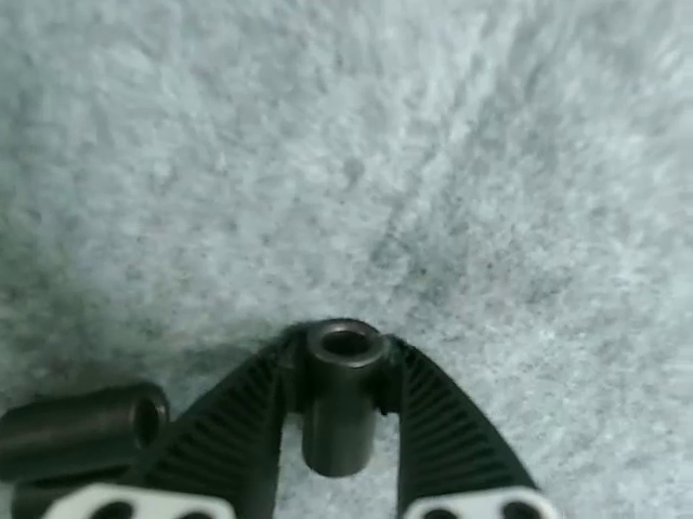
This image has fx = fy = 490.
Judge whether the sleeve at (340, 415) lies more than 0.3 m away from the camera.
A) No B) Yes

A

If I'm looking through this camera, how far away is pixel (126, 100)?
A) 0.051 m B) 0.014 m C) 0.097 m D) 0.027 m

C

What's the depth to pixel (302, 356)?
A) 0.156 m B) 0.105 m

B

